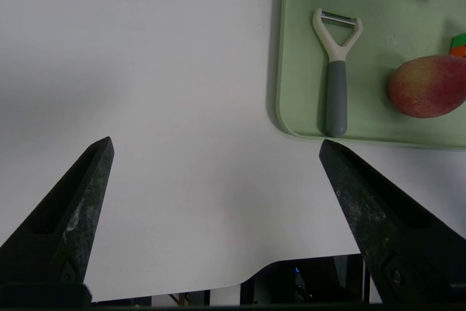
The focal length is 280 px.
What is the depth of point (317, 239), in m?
0.332
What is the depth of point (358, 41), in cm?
33.4
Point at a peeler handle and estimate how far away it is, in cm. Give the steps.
Pixel: (335, 105)
Edges: (336, 61), (336, 137)
Span in the image = 137 - 61 = 76 px
Physical span ≈ 8.5 cm
Depth = focal length * physical span / span in the image = 280 * 8.5 / 76 = 31.3 cm
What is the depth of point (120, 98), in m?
0.257
